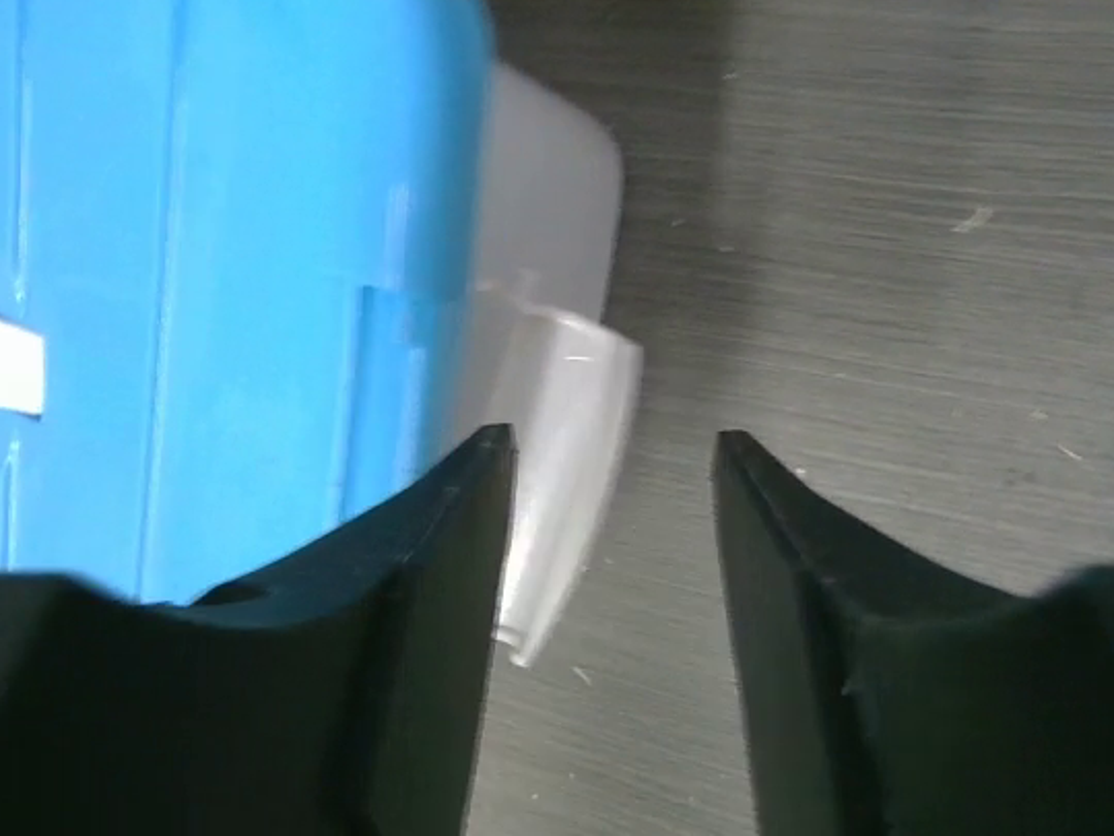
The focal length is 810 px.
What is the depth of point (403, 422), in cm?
15.7
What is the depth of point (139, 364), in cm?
17.7
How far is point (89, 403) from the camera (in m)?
0.183
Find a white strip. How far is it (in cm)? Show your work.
Location: (9, 351)
Edge pixels: (10, 325), (10, 409)
Apparent size = 409 - 325 = 84 px
True size ≈ 2.1 cm
Distance from the camera = focal length * true size / apparent size = 810 * 2.1 / 84 = 20.2 cm
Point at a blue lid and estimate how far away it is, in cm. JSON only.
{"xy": [234, 40], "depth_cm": 15.5}
